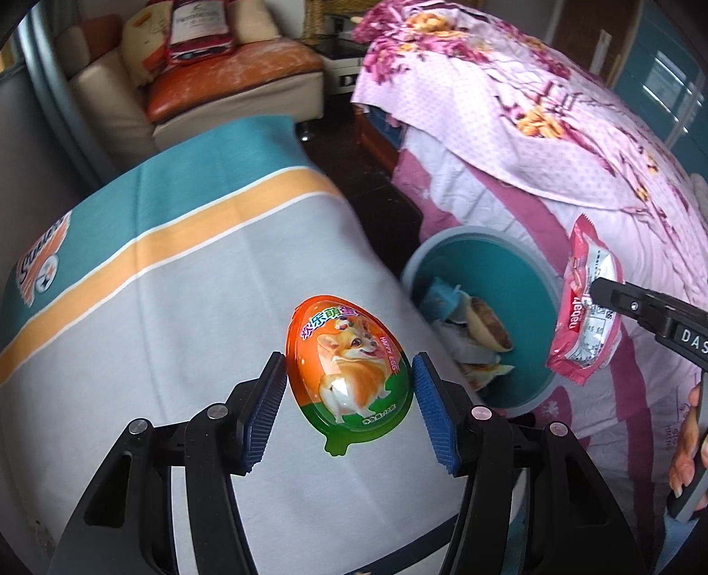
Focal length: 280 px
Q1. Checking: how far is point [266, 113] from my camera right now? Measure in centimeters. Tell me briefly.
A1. Measured from the camera, point [266, 113] is 82.7 centimeters away.

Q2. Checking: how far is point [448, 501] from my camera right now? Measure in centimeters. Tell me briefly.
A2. Measured from the camera, point [448, 501] is 15.2 centimeters away.

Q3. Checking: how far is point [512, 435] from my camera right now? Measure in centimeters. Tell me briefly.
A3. Measured from the camera, point [512, 435] is 6.2 centimeters away.

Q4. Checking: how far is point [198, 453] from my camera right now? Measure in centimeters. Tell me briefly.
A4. Measured from the camera, point [198, 453] is 5.4 centimeters away.

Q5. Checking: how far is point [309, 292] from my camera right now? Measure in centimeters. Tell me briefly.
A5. Measured from the camera, point [309, 292] is 22.0 centimeters away.

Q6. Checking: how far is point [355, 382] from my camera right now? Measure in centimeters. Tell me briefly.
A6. Measured from the camera, point [355, 382] is 9.8 centimeters away.

